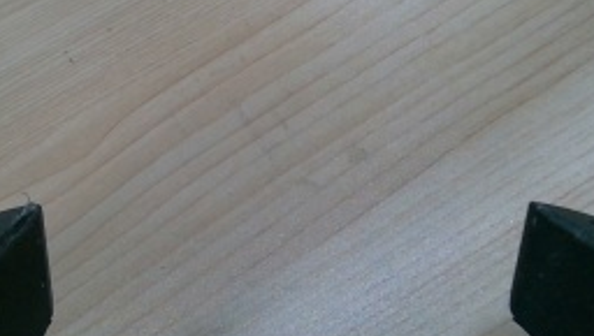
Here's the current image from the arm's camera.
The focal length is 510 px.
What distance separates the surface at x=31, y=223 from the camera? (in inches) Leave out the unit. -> 3.3
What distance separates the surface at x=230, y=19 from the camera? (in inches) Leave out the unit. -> 7.2
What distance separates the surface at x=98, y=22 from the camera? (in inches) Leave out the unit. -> 7.6
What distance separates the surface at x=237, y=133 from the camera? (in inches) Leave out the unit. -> 6.3
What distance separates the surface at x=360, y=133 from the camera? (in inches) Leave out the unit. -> 6.1
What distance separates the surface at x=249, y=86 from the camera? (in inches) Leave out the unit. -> 6.6
